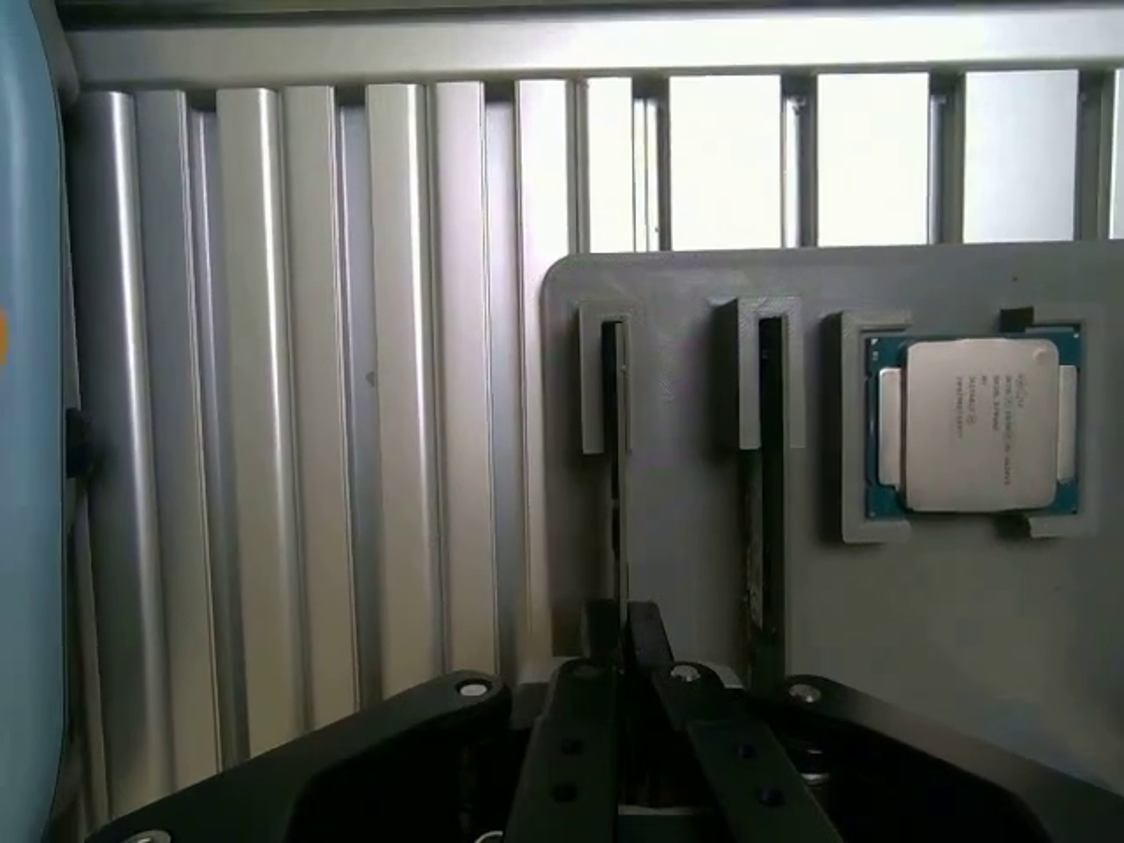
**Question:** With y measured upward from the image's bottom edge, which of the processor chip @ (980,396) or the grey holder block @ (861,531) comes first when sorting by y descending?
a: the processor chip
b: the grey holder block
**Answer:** a

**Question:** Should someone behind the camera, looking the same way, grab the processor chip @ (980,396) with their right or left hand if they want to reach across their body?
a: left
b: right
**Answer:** a

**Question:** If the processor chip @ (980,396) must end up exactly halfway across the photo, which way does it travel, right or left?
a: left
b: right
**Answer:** a

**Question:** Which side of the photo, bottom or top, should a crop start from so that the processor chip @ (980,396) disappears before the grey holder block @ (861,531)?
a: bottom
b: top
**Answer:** b

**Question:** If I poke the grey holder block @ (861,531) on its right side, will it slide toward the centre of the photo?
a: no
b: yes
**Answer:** b

